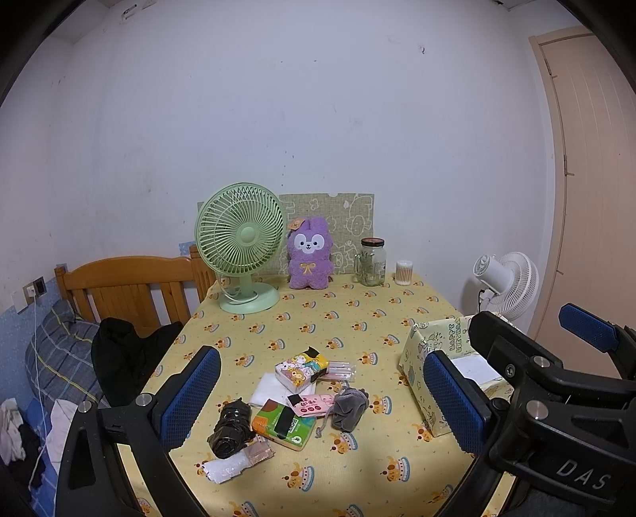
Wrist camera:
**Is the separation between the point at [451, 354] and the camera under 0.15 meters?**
no

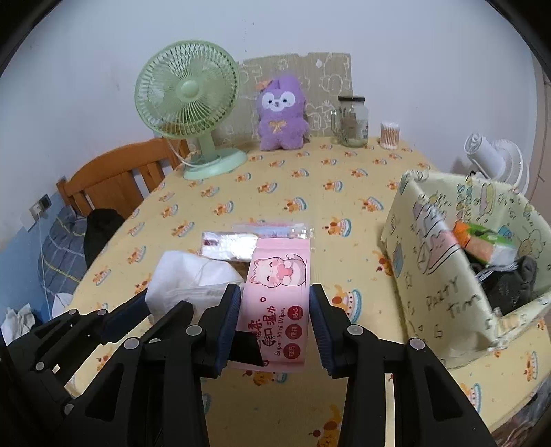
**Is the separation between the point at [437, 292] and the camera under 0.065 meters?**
no

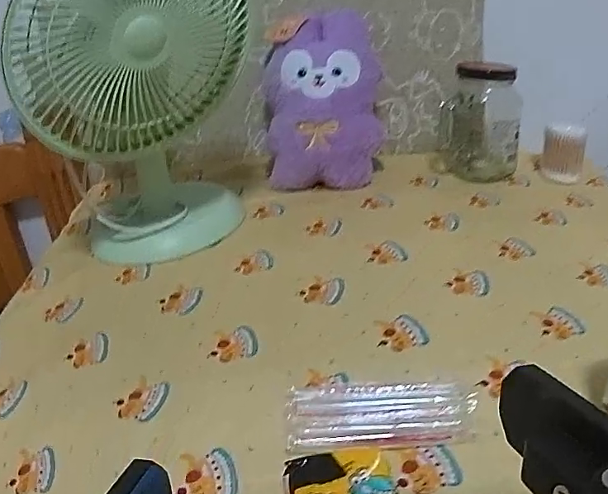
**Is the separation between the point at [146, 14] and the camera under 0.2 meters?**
no

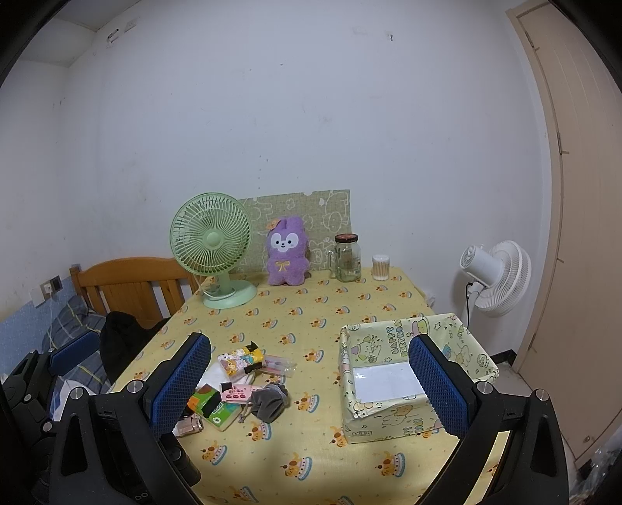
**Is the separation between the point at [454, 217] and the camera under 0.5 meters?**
no

